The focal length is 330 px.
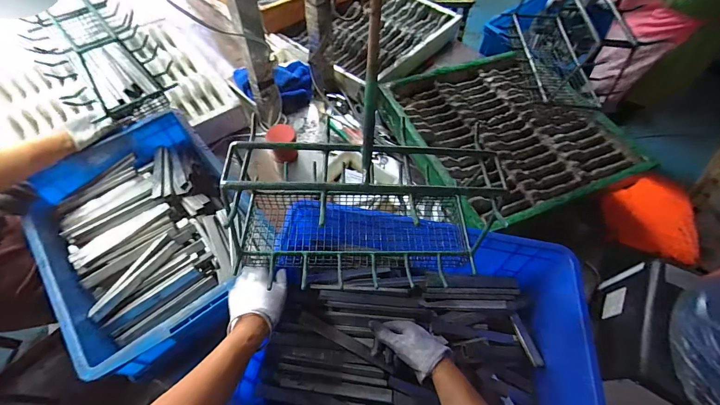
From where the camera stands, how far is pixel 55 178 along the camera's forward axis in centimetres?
70.4

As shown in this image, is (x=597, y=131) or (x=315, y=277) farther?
(x=597, y=131)

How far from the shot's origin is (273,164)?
3.057 ft

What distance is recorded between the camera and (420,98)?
0.978m

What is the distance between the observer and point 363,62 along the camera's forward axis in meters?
1.071

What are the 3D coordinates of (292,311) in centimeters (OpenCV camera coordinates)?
(-12.3, 20.0, 60.4)

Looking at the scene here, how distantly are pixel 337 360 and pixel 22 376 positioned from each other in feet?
4.168

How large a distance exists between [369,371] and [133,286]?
0.466 m

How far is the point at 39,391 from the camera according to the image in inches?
44.49

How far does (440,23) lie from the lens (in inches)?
45.71

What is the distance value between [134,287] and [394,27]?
1.097 meters

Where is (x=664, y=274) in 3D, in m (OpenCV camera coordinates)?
(0.548, 0.129, 0.594)

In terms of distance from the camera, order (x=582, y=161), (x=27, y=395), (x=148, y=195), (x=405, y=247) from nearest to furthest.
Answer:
(x=405, y=247) → (x=148, y=195) → (x=582, y=161) → (x=27, y=395)

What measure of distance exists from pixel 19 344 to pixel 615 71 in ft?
7.028

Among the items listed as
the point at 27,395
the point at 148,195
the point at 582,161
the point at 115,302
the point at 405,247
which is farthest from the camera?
the point at 27,395

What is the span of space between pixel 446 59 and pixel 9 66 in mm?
1334

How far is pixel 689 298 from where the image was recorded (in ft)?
1.715

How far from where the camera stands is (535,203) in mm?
777

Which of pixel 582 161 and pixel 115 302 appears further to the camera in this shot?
pixel 582 161

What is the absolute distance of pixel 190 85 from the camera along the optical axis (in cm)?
96.5

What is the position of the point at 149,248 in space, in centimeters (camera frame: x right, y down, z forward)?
(-41.5, 9.0, 65.2)

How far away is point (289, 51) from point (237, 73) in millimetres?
243

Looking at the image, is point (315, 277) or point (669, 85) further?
point (669, 85)
